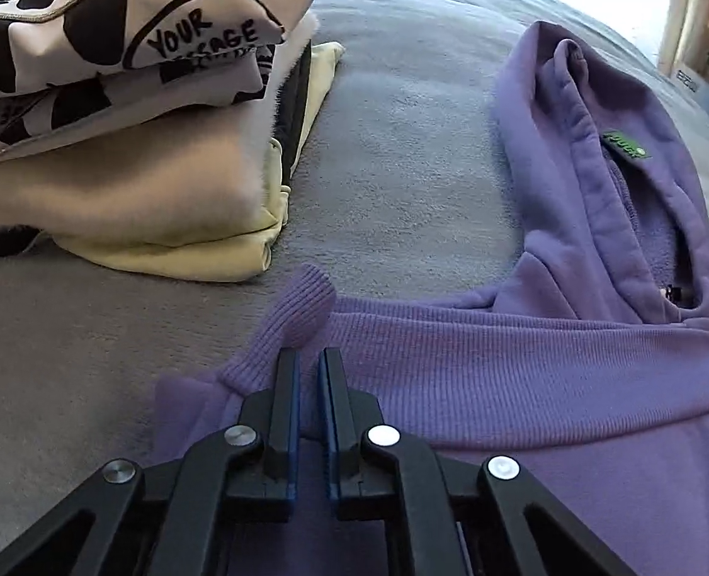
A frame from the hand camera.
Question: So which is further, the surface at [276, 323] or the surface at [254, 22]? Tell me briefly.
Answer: The surface at [276, 323] lies farther out.

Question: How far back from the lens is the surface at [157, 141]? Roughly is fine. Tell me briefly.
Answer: About 13 centimetres from the camera.

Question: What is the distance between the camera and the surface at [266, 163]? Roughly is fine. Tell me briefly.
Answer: Maybe 16 centimetres.

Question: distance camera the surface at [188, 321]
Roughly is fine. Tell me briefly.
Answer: 16 centimetres, roughly.

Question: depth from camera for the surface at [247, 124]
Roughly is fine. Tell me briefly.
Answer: About 13 centimetres from the camera.

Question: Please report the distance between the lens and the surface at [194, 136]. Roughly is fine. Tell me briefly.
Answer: 13 centimetres, roughly.

